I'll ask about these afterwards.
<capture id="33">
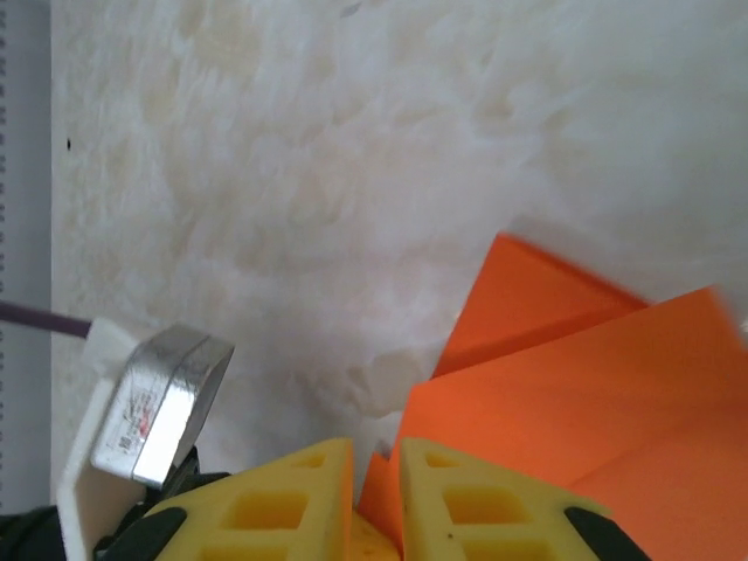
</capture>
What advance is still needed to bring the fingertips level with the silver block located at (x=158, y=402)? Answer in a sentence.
Along where the gripper points, the separation between its tips and the silver block located at (x=158, y=402) is 3.5 cm.
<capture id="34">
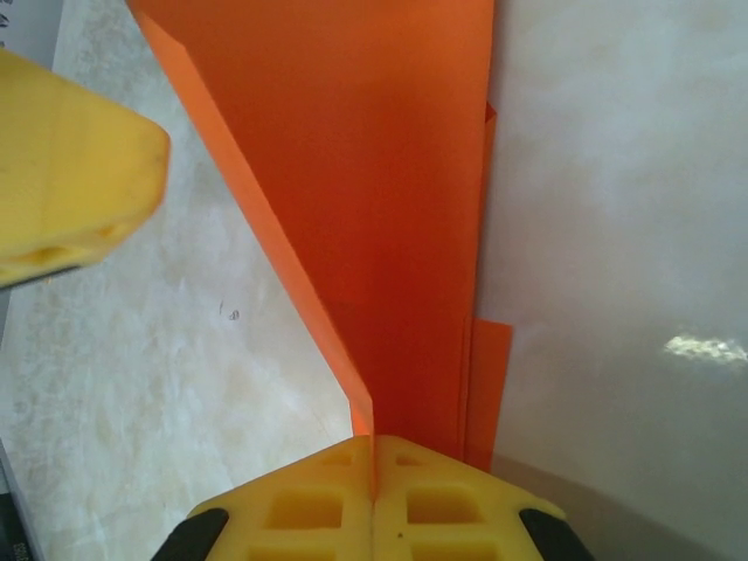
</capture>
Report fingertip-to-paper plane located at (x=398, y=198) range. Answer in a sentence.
From the end effector fingertips to the paper plane located at (x=398, y=198) it is 5.3 cm.
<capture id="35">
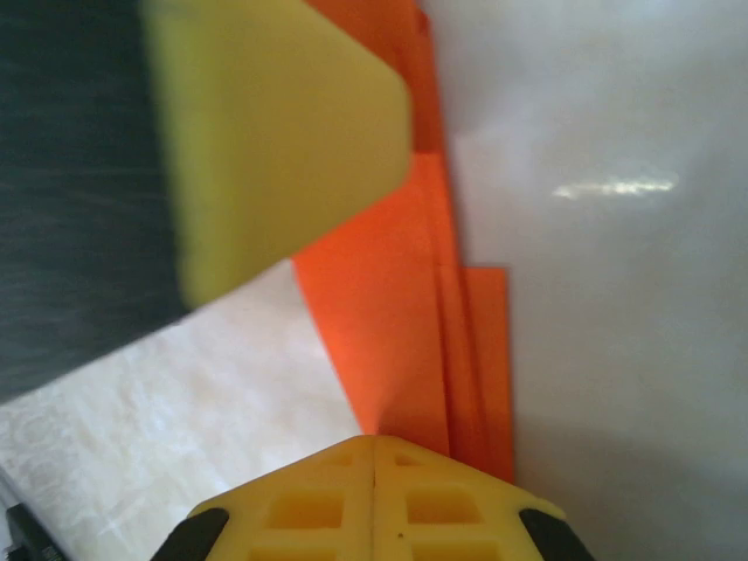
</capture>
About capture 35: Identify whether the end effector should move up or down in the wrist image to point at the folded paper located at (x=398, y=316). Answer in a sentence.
For the jaws to point directly at the folded paper located at (x=398, y=316), the camera frame direction is up.
